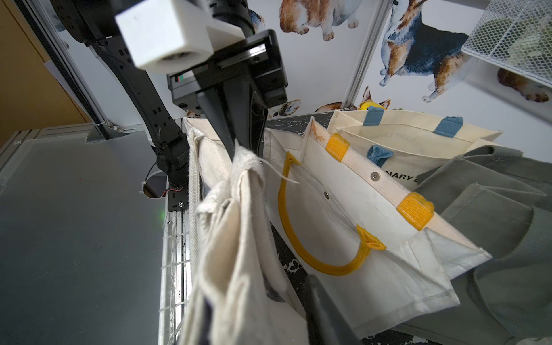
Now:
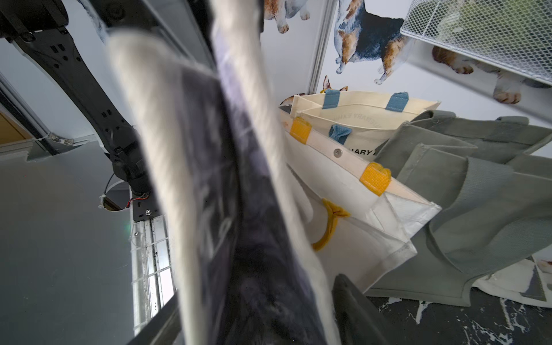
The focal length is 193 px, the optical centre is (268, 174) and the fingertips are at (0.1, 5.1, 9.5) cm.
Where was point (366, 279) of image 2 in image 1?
[395, 315]
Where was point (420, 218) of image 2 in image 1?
[464, 262]
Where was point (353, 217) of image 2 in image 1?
[388, 250]
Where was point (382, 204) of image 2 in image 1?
[422, 240]
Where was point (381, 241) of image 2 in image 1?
[416, 281]
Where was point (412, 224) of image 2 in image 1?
[453, 266]
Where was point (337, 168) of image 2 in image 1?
[373, 192]
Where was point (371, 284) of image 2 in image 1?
[399, 321]
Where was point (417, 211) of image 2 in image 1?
[462, 255]
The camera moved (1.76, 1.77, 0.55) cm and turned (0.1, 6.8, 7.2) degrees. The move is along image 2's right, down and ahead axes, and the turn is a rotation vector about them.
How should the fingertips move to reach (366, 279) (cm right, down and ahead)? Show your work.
Same point in image 1: (395, 315)
Lens distortion: small, but non-square pixels can throw off triangulation
Estimated depth ≈ 25.5 cm
Right of the camera ≈ 13.0 cm
Down from the camera ≈ 12.8 cm
Offset = (right, down, depth) − fingertips = (13.0, 12.8, 25.5) − (0.1, 5.1, 9.5) = (12.9, 7.7, 16.0) cm
Would the fingertips close on that exact spot? no
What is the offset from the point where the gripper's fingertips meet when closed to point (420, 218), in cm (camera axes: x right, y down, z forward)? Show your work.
Same point in image 1: (464, 262)
Lens distortion: small, but non-square pixels can throw off triangulation
Estimated depth ≈ 25.1 cm
Right of the camera ≈ 19.8 cm
Down from the camera ≈ 5.3 cm
Offset = (right, down, depth) − fingertips = (19.8, 5.3, 25.1) − (0.1, 5.1, 9.5) = (19.7, 0.2, 15.6) cm
Would the fingertips close on that exact spot? no
